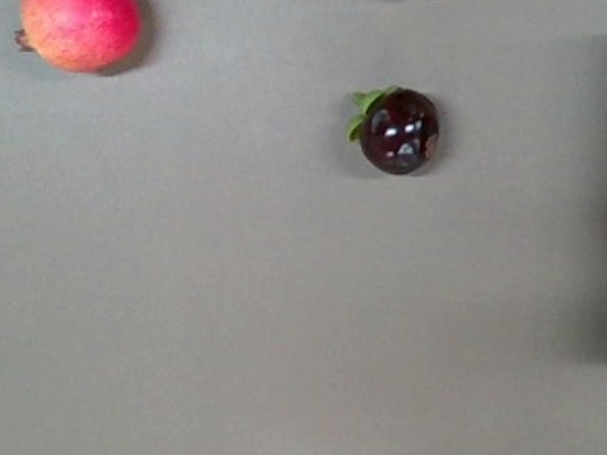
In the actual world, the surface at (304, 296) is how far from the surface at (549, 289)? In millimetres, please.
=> about 191 mm
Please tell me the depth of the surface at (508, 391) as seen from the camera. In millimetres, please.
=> about 630 mm
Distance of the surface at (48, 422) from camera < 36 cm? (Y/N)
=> N
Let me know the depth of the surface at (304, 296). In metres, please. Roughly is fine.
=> about 0.64 m
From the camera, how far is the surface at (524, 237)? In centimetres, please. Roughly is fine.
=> about 61 cm
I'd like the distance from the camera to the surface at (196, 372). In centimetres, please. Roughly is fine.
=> about 66 cm
